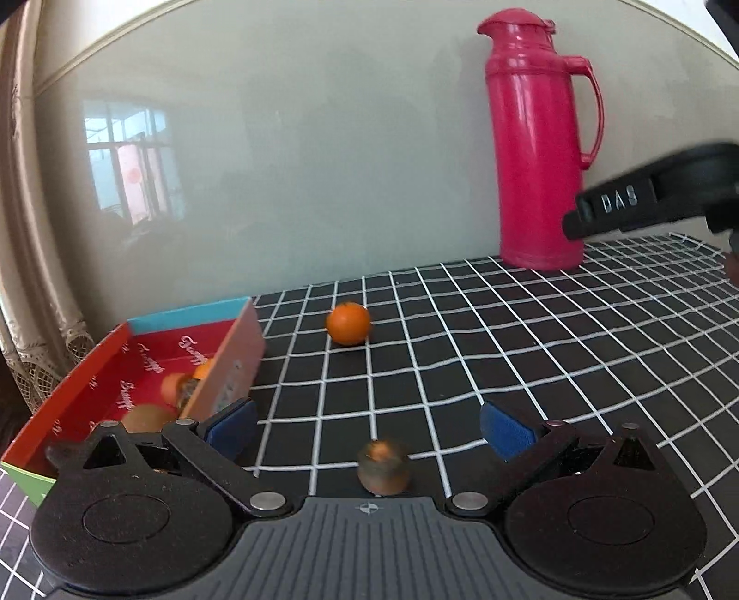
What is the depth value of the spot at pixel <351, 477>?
0.195m
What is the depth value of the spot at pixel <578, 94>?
0.427m
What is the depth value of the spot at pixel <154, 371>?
0.331m
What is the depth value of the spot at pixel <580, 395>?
0.219m
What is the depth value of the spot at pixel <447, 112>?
0.448m
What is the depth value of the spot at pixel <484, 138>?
0.465m
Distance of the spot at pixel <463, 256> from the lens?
0.543m
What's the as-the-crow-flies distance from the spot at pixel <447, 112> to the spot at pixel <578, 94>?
0.263m
